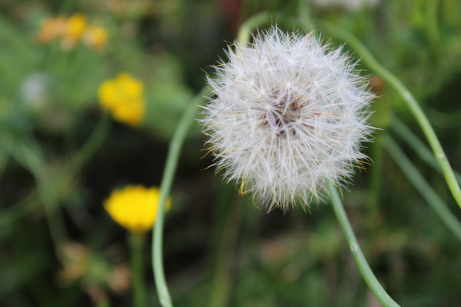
### Hey, how wide's the white dandelion puff at (287,118)?
4.4 cm

### The yellow flower at (134,207) width?
2.2 cm

### what is distance of the white dandelion puff at (287,118) to the camera
14.9 cm

### distance camera the yellow flower at (134,207)
19.5 cm

